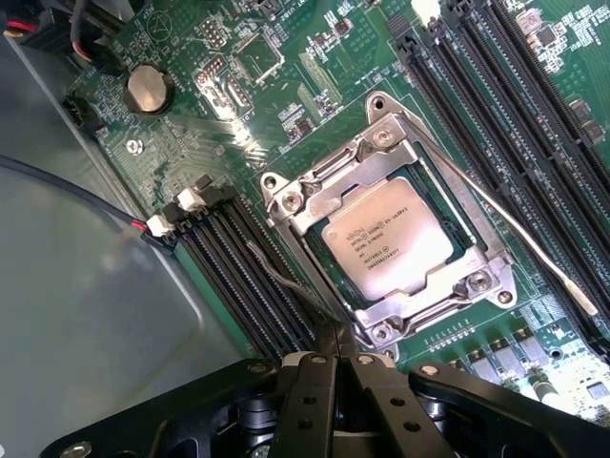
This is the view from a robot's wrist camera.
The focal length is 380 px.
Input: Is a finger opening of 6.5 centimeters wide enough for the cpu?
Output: Yes
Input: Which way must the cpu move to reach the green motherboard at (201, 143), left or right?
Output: Left
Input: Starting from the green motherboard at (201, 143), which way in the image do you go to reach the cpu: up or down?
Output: Down
